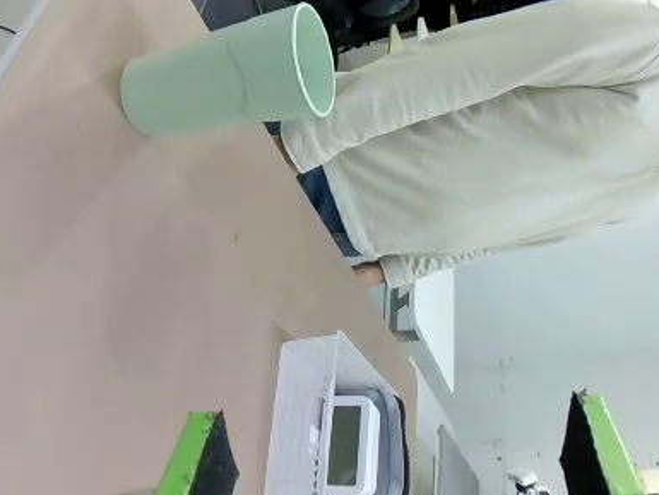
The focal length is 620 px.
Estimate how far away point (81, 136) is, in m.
0.429
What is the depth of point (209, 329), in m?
0.575
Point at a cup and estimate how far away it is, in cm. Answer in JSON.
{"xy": [233, 69], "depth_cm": 43.4}
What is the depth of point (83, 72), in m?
0.432
